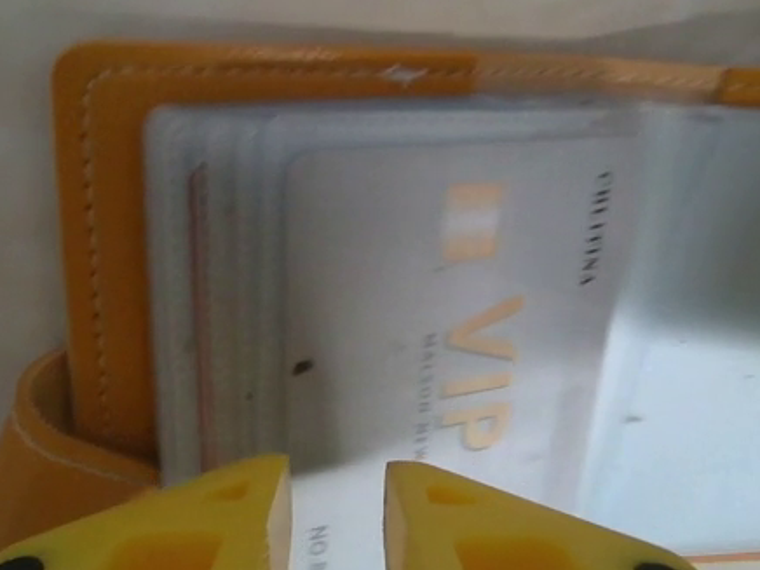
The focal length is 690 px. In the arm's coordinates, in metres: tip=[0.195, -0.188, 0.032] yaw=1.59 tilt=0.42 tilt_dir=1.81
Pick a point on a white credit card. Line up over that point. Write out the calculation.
White credit card: pixel (455, 271)
Spot straight below the gripper: (315, 453)
Gap right in the picture ≈ 0.022 m
Gap up in the picture ≈ 0.027 m
Picture right, in the arm's axes = (cos(yaw), sin(yaw)) = (cos(1.59), sin(1.59)) = (-0.019, 1.000)
Picture up, in the arm's axes = (-sin(yaw), cos(yaw)) = (-1.000, -0.019)
Move = gap right · picture right + gap up · picture up = 0.022 · (-0.019, 1.000) + 0.027 · (-1.000, -0.019) = (-0.027, 0.021) m
Goal = tip + move = (0.195, -0.188) + (-0.027, 0.021) = (0.168, -0.167) m
Length of the move = √((-0.027)² + 0.021²) = 0.034 m
Lined up to begin with (within 0.02 m)? 0.034 ≥ 0.02, so no
